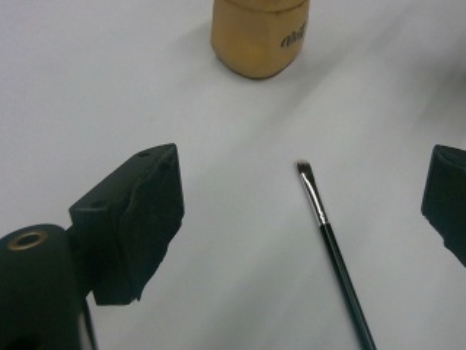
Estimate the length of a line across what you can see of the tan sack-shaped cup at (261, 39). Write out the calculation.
Physical size ≈ 7.4 cm
Edges: (211, 39), (302, 39)
Size in the image = 302 − 211 = 91 px
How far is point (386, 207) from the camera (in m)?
0.217
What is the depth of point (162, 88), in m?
0.253
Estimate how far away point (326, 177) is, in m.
0.225
